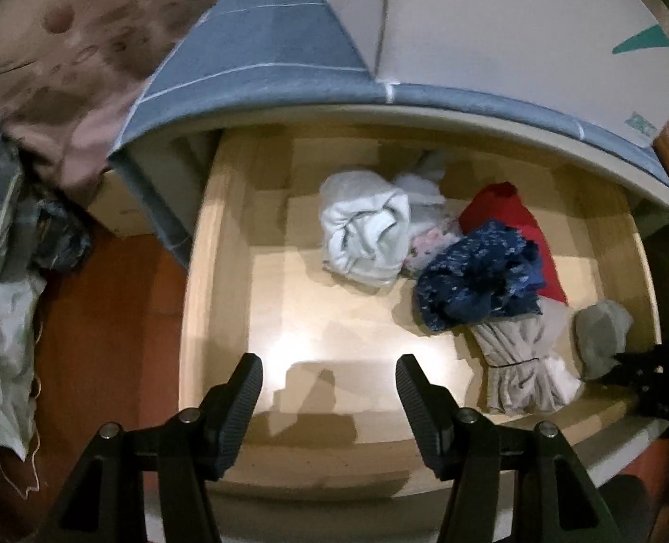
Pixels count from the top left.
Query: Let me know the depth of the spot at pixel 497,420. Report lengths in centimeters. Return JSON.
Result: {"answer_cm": 19.6}
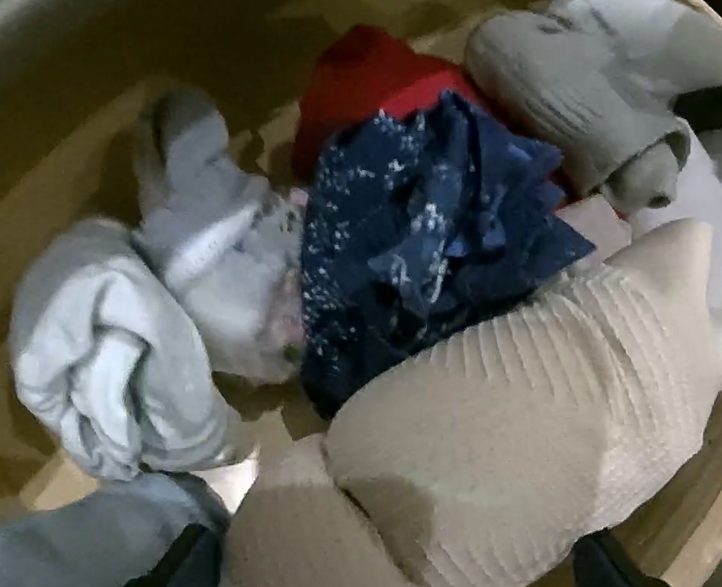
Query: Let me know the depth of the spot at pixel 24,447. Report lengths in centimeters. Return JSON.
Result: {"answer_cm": 15.9}
